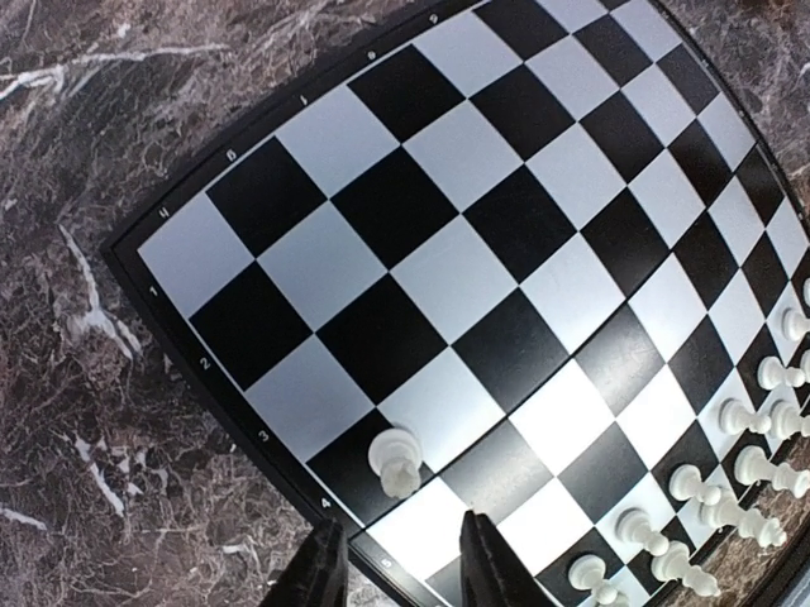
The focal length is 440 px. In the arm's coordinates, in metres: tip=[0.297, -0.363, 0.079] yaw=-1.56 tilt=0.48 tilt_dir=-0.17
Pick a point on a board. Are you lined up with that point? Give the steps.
Board: pixel (508, 237)
Going straight down, the gripper lands at: (396, 499)
Gap right in the image ~ 0.043 m
Gap up in the image ~ 0.080 m
Image right, in the arm's axes = (cos(yaw), sin(yaw)) = (cos(-1.56), sin(-1.56)) = (0.011, -1.000)
Image up, in the arm's axes = (-sin(yaw), cos(yaw)) = (1.000, 0.011)
Move = gap right * image right + gap up * image up = 0.043 * (0.011, -1.000) + 0.080 * (1.000, 0.011) = (0.080, -0.042) m
New position = tip + move = (0.297, -0.363) + (0.080, -0.042) = (0.377, -0.405) m
Distance to move = sqrt(0.080**2 + (-0.042)**2) = 0.090 m
Lined up (within 0.02 m)? 0.090 >= 0.02, so no
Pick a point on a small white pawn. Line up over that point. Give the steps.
Small white pawn: pixel (752, 467)
Going straight down, the gripper lands at: (396, 499)
Gap right in the image ~ 0.164 m
Gap up in the image ~ -0.021 m (measured parallel to the ground, though from here the point appears above the landing spot)
Image right, in the arm's axes = (cos(yaw), sin(yaw)) = (cos(-1.56), sin(-1.56)) = (0.011, -1.000)
Image up, in the arm's axes = (-sin(yaw), cos(yaw)) = (1.000, 0.011)
Move = gap right * image right + gap up * image up = 0.164 * (0.011, -1.000) + (-0.021) * (1.000, 0.011) = (-0.019, -0.164) m
New position = tip + move = (0.297, -0.363) + (-0.019, -0.164) = (0.278, -0.527) m
Distance to move = sqrt((-0.019)**2 + (-0.164)**2) = 0.165 m
Lined up before the move (within 0.02 m)? 0.165 >= 0.02, so no
